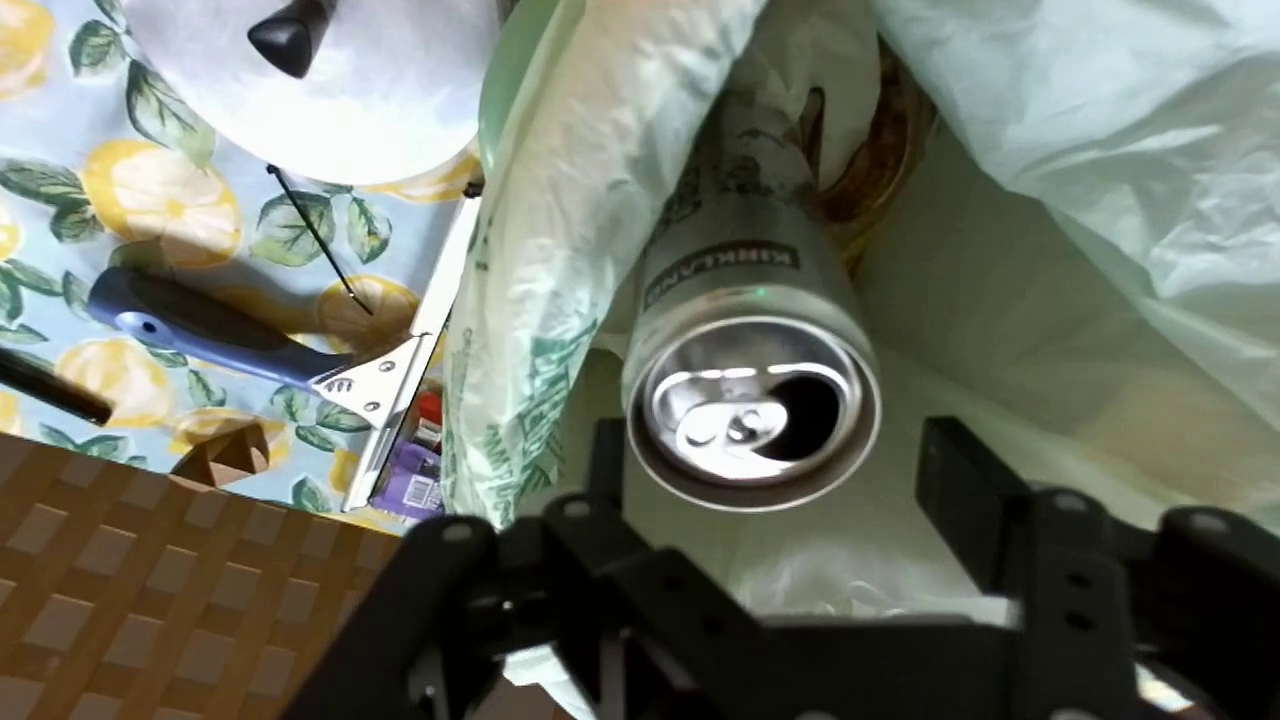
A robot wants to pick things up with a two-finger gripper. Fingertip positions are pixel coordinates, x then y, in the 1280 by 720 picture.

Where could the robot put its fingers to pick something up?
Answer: [[205, 419], [236, 484]]

